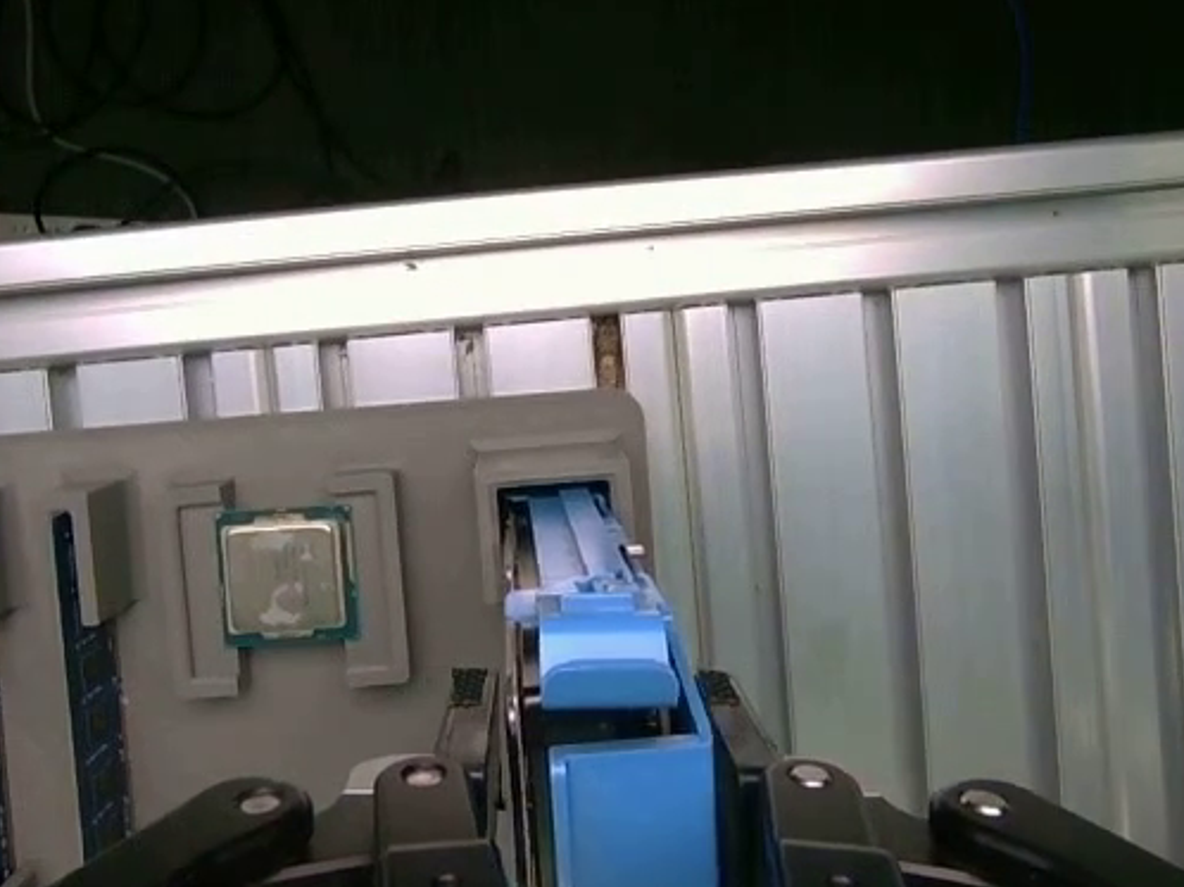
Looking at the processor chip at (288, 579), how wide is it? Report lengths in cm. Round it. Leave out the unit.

3

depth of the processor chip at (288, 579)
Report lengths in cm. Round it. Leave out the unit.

26

